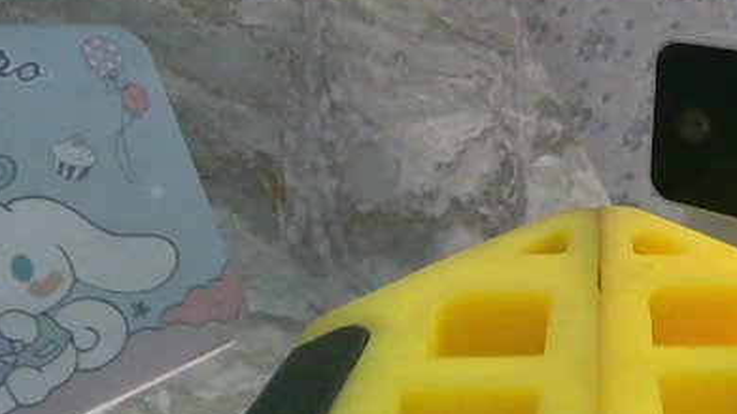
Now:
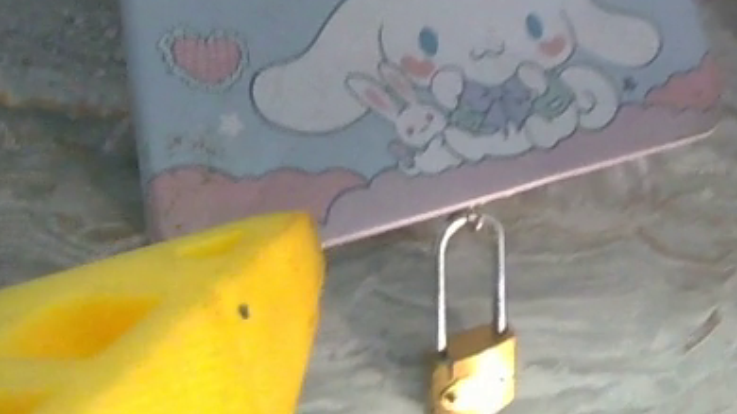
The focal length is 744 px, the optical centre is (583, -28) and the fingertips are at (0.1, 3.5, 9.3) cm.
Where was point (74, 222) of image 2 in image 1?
out of view
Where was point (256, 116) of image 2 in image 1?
out of view
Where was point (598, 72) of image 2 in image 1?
[102, 305]
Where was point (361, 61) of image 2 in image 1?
out of view
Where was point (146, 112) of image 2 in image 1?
out of view
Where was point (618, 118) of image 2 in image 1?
[127, 348]
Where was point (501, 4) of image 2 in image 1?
out of view
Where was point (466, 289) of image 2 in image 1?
out of view
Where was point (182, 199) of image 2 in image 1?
out of view
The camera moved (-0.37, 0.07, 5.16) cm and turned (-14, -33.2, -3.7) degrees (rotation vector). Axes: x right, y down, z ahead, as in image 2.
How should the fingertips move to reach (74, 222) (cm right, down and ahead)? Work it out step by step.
In image 1: out of view, so can't triangulate
Estimated depth ≈ 21.5 cm
Right of the camera ≈ -14.9 cm
Down from the camera ≈ 7.3 cm
Offset = (right, down, depth) - fingertips = (-14.9, 7.3, 21.5) - (0.1, 3.5, 9.3) = (-15.0, 3.8, 12.2) cm
If I closed now, would that point be between the fingertips? no
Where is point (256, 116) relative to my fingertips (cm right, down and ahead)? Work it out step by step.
In image 1: out of view, so can't triangulate
Estimated depth ≈ 17.9 cm
Right of the camera = (x - centre x) · depth / focal length = (256 - 583) · 17.9 / 744 = -7.9 cm
Down from the camera = (y - centre y) · depth / focal length = (116 - (-28)) · 17.9 / 744 = 3.5 cm
Offset = (right, down, depth) - fingertips = (-7.9, 3.5, 17.9) - (0.1, 3.5, 9.3) = (-8.0, 0.0, 8.6) cm
If I closed now, would that point be between the fingertips? no
